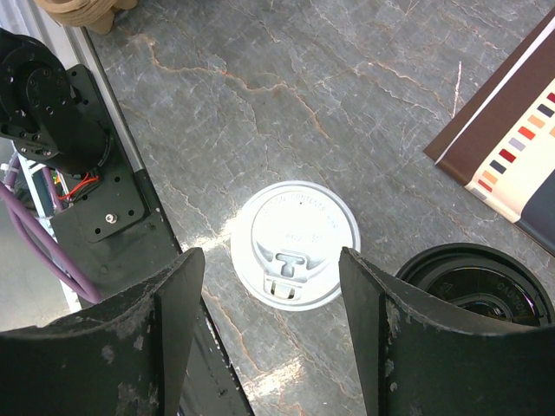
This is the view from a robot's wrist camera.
Input: After a 0.9in push forward along its pointing axis, is the end effector still shy of the white-lidded cup @ column 295, row 234? Write 1 for yes and 0 for no.
Output: 1
Input: Please report the left/right offset of the white-lidded cup @ column 295, row 234 from the gripper. Reply in plain English.
Output: Laterally, the white-lidded cup @ column 295, row 234 lies away from the gripper tips by 0.6in to the right.
